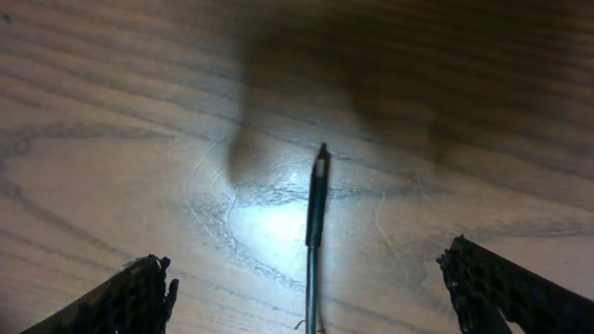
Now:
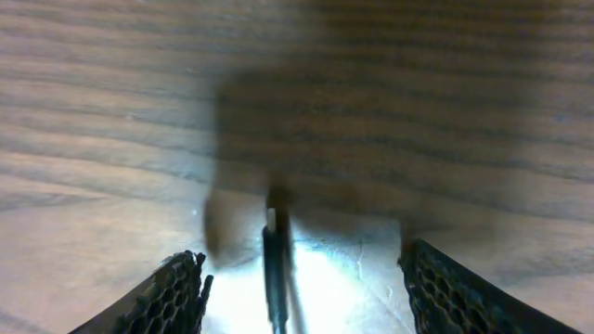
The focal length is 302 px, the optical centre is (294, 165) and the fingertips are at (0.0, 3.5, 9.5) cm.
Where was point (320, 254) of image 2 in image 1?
[348, 201]
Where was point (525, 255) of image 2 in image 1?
[500, 219]
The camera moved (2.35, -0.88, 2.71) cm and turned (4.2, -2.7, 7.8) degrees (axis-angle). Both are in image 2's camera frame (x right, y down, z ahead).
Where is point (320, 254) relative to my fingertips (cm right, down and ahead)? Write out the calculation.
Match in image 1: (348, 201)
Lens distortion: small
Corrected for the turn = (348, 201) rotated by (-4.2, 2.7, -7.8) degrees = (369, 215)
Shift in x = 369 - 320 = 49 px
Pixels from centre = 369 - 294 = 75 px
Depth = (focal length * move right - pixels from centre * move ahead) / shift = (302 * 2.35 - 75 * 2.71) / 49 = (709.7 - 203.25) / 49 = 506.45 / 49 = 10.3 cm
Right of the camera = (x - centre x) * depth / focal length = (320 - 294) * 10.3 / 302 = 0.9 cm
Down from the camera = (y - centre y) * depth / focal length = (254 - 165) * 10.3 / 302 = 3.0 cm
Offset = (right, down, depth) - fingertips = (0.9, 3.0, 10.3) - (0.0, 3.5, 9.5) = (0.9, -0.5, 0.8) cm
If I closed now, would that point be between the fingertips? maybe
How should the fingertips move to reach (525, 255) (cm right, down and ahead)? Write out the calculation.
Match in image 1: (500, 219)
Lens distortion: small
Corrected for the turn = (500, 219) rotated by (-4.2, 2.7, -7.8) degrees = (532, 213)
Shift in y = 213 - 255 = -42 px
Pixels from centre = 213 - 165 = 48 px
Depth = (focal length * move down - pixels from centre * move ahead) / shift = (302 * (-0.88) - 48 * 2.71) / (-42) = (-265.76 - 130.08) / (-42) = -395.84 / (-42) = 9.4 cm
Right of the camera = (x - centre x) * depth / focal length = (525 - 294) * 9.4 / 302 = 7.2 cm
Down from the camera = (y - centre y) * depth / focal length = (255 - 165) * 9.4 / 302 = 2.8 cm
Offset = (right, down, depth) - fingertips = (7.2, 2.8, 9.4) - (0.0, 3.5, 9.5) = (7.2, -0.7, -0.1) cm
If I closed now, would that point be between the fingertips? no
